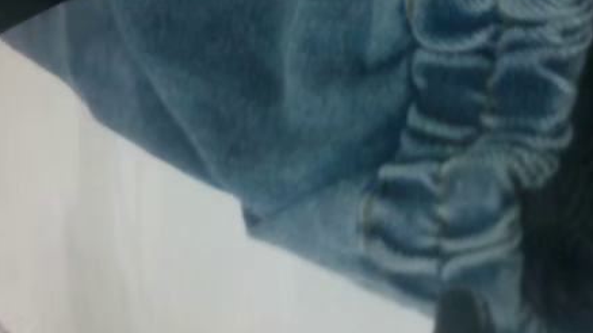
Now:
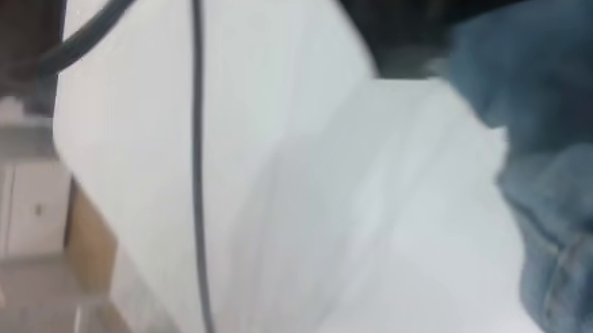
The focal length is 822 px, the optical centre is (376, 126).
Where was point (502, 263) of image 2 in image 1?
[204, 259]
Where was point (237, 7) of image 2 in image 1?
[9, 107]
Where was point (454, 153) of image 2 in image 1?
[148, 173]
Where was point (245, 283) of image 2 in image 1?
out of view
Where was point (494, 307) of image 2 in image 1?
[215, 303]
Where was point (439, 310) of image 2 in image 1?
[191, 323]
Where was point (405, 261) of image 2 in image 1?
[161, 289]
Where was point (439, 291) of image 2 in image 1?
[185, 306]
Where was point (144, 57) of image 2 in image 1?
out of view
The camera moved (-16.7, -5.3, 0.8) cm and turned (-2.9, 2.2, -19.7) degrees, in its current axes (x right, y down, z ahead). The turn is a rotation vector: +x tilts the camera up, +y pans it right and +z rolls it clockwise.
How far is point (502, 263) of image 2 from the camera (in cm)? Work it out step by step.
Same point in image 1: (204, 259)
Lens distortion: small
With the camera's turn undone = (204, 259) rotated by (2.9, -2.2, 19.7) degrees = (144, 147)
Parallax in x = 144 − 502 = -358 px
Pixels from centre = 144 − 376 = -232 px
Depth = (focal length × move right − pixels from centre × move ahead) ÷ parallax = (822 × (-16.7) − (-232) × 0.8) ÷ (-358) = (-13727.4 − (-185.6)) ÷ (-358) = -13541.8 ÷ (-358) = 37.8 cm
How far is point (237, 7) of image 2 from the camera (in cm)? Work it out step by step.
Same point in image 1: (9, 107)
Lens distortion: small
With the camera's turn undone = (9, 107) rotated by (2.9, -2.2, 19.7) degrees = (5, -66)
Parallax in x = 5 − 237 = -232 px
Pixels from centre = 5 − 376 = -371 px
Depth = (focal length × move right − pixels from centre × move ahead) ÷ parallax = (822 × (-16.7) − (-371) × 0.8) ÷ (-232) = (-13727.4 − (-296.8)) ÷ (-232) = -13430.6 ÷ (-232) = 57.9 cm
